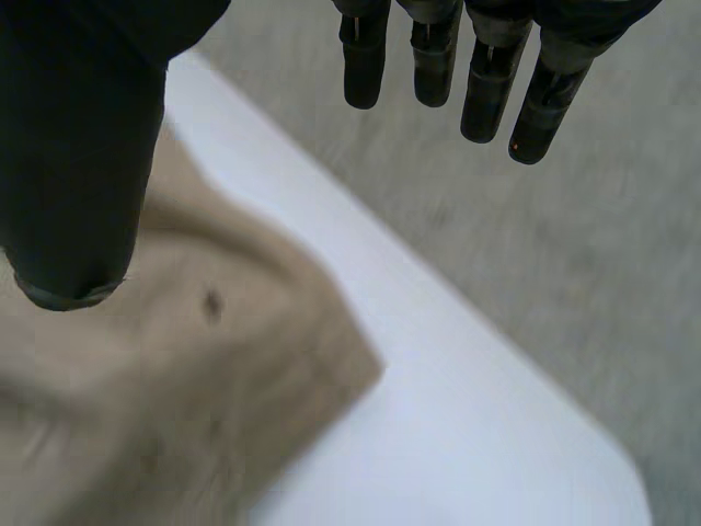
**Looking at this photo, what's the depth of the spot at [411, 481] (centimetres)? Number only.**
33.5

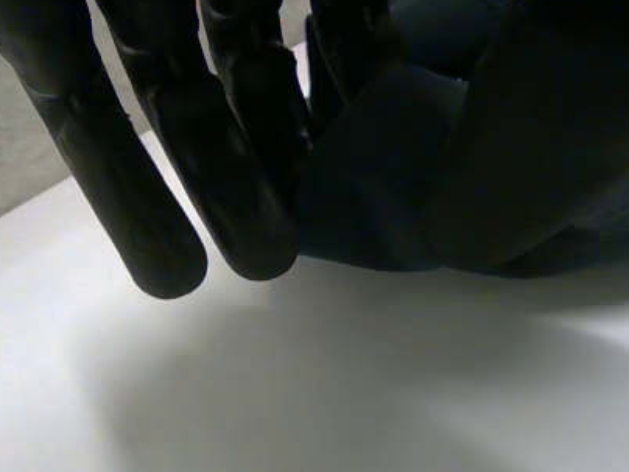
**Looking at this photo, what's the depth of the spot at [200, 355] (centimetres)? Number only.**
23.9

